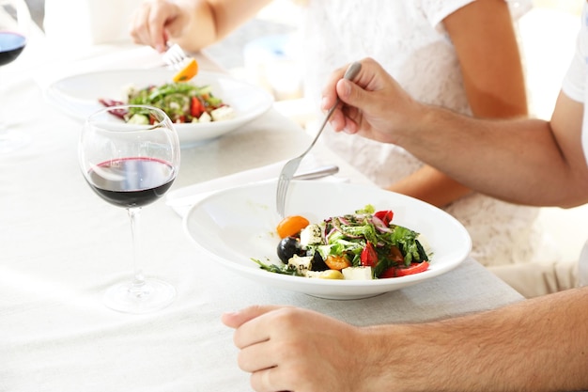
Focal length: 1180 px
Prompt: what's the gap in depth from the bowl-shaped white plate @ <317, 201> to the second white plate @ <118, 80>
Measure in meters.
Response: 0.33 m behind.

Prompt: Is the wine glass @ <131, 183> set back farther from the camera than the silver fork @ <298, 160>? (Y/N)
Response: N

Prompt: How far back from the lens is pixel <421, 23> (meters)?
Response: That's 1.52 m.

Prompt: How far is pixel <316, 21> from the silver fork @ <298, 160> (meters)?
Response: I get 0.51 m.

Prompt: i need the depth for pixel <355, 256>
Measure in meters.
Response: Around 1.05 m.

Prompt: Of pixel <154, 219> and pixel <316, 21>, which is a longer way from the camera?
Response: The farther one is pixel <316, 21>.

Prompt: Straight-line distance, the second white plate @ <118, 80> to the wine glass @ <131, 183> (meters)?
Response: Straight line: 0.53 m.

